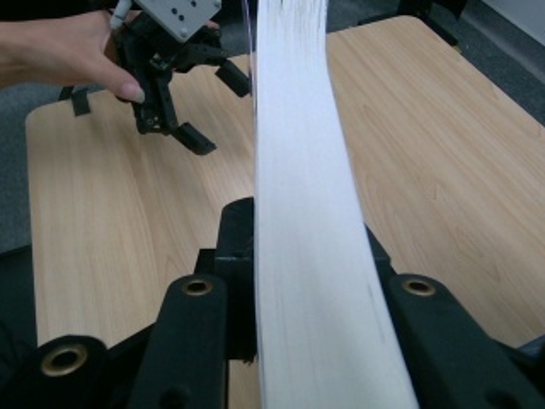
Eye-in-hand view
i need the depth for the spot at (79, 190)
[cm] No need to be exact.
Around 40 centimetres.
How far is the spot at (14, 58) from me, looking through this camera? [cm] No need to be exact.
Around 32 centimetres.
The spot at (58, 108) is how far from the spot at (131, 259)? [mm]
Around 259 millimetres.
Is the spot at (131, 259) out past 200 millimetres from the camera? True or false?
True.
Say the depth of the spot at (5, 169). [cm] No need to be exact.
Around 118 centimetres.
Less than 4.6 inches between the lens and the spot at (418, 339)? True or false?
True.
